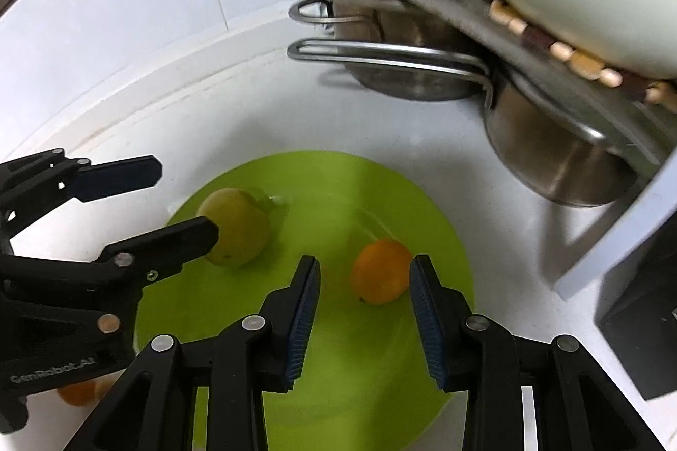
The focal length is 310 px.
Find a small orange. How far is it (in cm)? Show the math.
Position in the image: (381, 266)
Edges: (375, 305), (385, 239)
Apparent size = √((385 − 375)² + (305 − 239)²) = 67 px
True size ≈ 3.7 cm
Distance = focal length × true size / apparent size = 310 × 3.7 / 67 = 17.1 cm
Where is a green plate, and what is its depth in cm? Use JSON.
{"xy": [364, 395], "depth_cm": 13.9}
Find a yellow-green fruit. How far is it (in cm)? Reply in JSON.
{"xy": [242, 223], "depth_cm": 17.2}
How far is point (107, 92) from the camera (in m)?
0.303
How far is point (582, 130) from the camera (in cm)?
14.7
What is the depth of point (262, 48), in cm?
37.3
